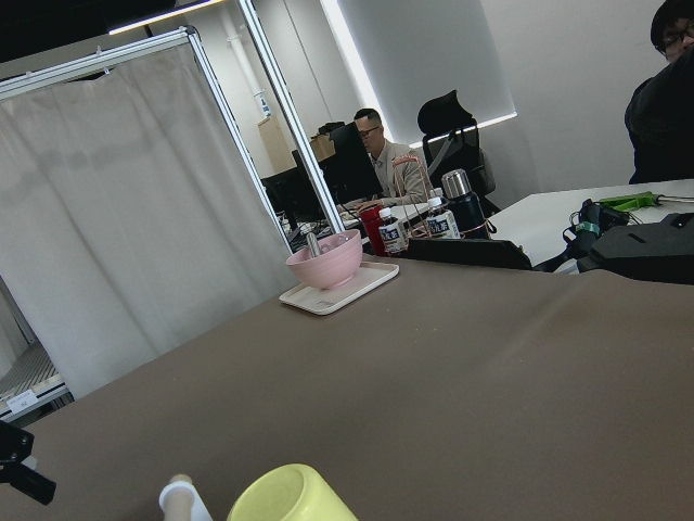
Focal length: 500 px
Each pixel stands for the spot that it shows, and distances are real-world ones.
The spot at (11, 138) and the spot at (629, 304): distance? 178.4 cm
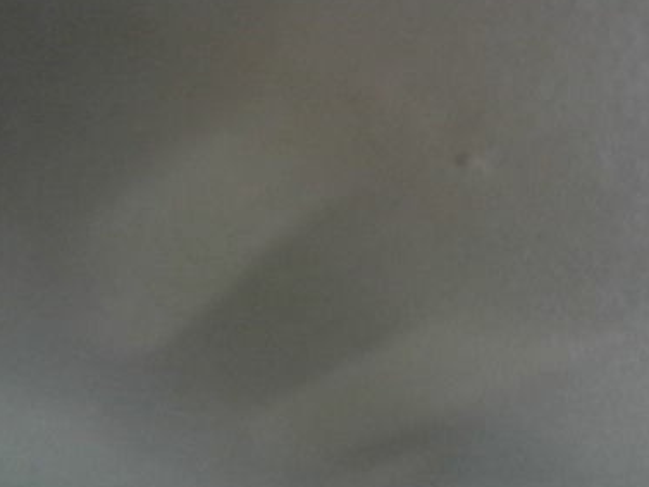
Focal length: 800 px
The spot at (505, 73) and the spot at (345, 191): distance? 2.0 cm
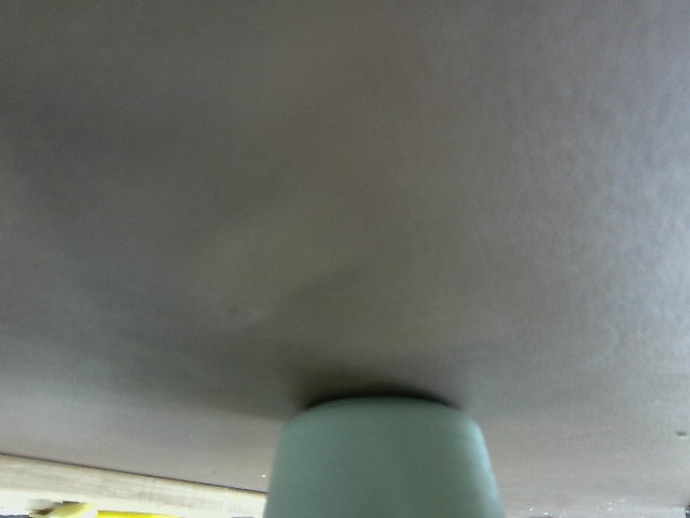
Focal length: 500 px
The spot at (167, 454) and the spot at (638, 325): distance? 21.1 cm
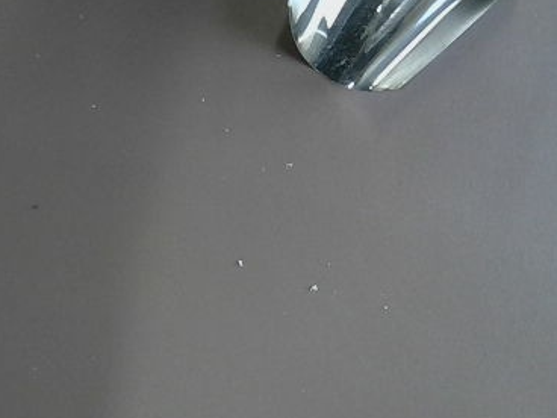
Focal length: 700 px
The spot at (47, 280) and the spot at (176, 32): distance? 14.0 cm
